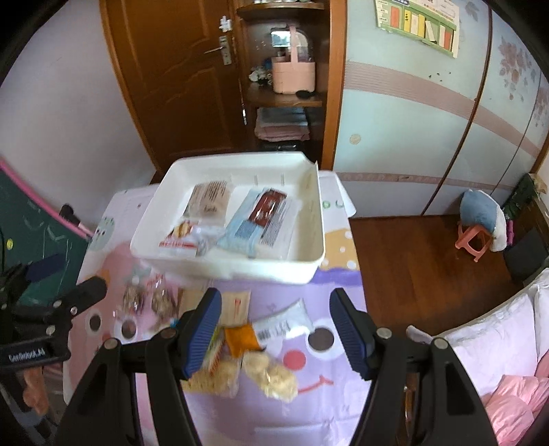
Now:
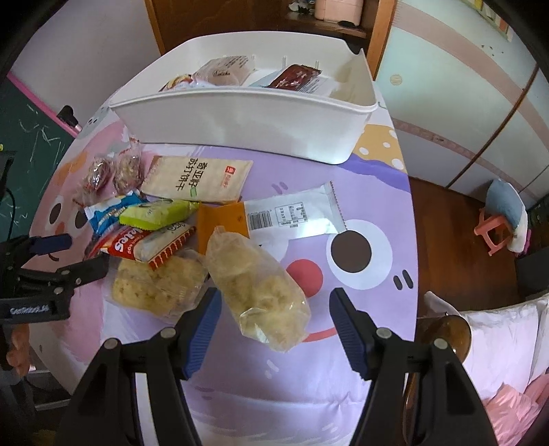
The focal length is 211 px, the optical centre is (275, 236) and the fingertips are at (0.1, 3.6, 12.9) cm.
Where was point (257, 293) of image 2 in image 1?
[270, 377]
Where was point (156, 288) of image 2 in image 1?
[213, 381]
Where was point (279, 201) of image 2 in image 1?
[273, 321]
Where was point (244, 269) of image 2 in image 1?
[262, 368]
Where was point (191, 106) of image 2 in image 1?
[202, 265]
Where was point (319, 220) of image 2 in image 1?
[298, 327]
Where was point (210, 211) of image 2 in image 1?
[232, 332]
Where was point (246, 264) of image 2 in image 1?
[262, 365]
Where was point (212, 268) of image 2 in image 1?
[246, 369]
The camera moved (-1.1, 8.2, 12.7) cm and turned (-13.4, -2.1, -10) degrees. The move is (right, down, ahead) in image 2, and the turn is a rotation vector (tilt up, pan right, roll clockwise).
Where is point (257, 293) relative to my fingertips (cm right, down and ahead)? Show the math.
Match in image 1: (270, 377)
Lens distortion: too large to triangulate
Depth by eye: about 12.3 cm
Right of the camera: about -1.0 cm
Down from the camera: about 3.5 cm
Offset = (right, down, depth) - fingertips = (-1.0, 3.5, 12.3) - (0.1, 3.6, 12.9) = (-1.1, -0.1, -0.6) cm
Would closing now pinch that exact spot? yes
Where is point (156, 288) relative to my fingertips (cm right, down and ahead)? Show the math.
Match in image 1: (213, 381)
Lens distortion: too large to triangulate
Depth by eye: about 13.8 cm
Right of the camera: about -9.1 cm
Down from the camera: about 3.9 cm
Offset = (right, down, depth) - fingertips = (-9.1, 3.9, 13.8) - (0.1, 3.6, 12.9) = (-9.2, 0.3, 0.9) cm
Would closing now pinch that exact spot? no
